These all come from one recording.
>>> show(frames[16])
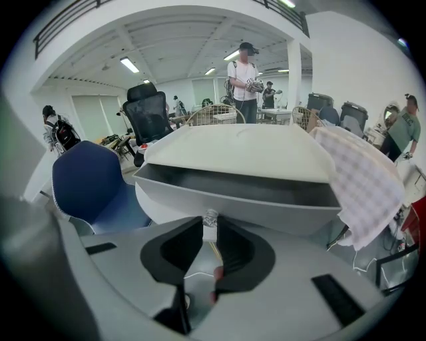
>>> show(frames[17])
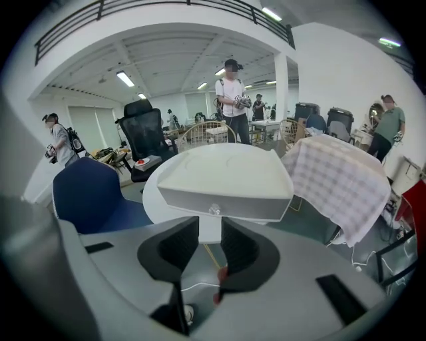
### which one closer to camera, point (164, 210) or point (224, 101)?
Closer: point (164, 210)

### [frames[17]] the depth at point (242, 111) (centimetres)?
Somewhere near 134.5 cm.

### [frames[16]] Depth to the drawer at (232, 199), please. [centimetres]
8.5 cm or so.

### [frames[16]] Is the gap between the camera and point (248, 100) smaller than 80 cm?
No

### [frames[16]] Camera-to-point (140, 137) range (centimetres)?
Somewhere near 103.2 cm.

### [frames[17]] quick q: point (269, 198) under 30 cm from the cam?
Yes

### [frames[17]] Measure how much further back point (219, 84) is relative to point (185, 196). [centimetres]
97.5 cm more distance.

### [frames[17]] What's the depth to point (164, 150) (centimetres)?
I'd estimate 124.2 cm.

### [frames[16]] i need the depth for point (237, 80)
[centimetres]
Roughly 104.6 cm.

